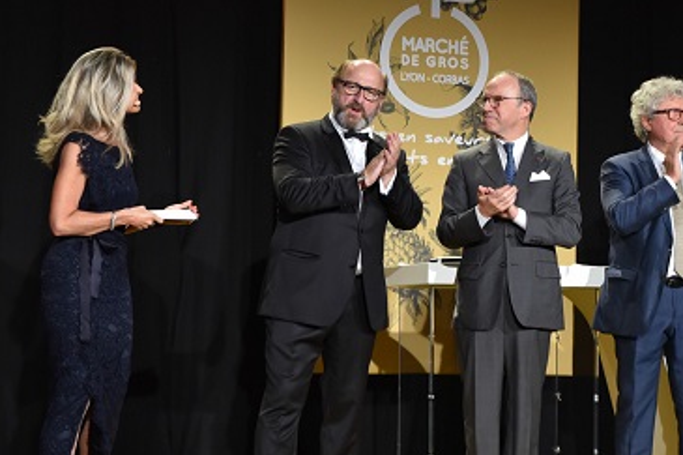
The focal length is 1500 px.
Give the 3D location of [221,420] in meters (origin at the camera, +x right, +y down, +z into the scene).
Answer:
(-0.50, 0.81, 6.42)

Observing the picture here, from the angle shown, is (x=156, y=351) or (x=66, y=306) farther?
(x=156, y=351)

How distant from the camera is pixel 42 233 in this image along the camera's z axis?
6282 millimetres

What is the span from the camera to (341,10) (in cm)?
660

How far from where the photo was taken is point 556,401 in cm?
602

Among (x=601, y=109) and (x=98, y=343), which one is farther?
(x=601, y=109)

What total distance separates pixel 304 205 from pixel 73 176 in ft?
3.07

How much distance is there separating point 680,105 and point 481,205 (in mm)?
871

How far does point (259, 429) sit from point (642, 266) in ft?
4.99

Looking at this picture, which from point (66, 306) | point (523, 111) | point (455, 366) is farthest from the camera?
point (455, 366)

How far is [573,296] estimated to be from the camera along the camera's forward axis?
6276mm

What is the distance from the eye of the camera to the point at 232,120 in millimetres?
6505

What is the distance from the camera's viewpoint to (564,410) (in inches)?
269

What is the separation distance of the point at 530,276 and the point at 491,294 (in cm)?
16

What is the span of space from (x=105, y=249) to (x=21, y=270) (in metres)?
1.59

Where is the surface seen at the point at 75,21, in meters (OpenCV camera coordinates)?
(-1.12, -0.87, 6.35)

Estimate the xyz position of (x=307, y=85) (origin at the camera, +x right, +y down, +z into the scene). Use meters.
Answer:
(-0.15, -0.62, 6.50)

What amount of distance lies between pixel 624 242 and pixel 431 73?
153 cm

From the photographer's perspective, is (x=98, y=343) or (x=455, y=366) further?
(x=455, y=366)

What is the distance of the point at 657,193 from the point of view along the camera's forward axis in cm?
532

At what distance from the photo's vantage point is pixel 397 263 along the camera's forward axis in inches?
264

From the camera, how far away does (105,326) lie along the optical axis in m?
4.71

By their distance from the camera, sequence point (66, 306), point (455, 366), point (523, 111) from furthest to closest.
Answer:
point (455, 366) > point (523, 111) > point (66, 306)
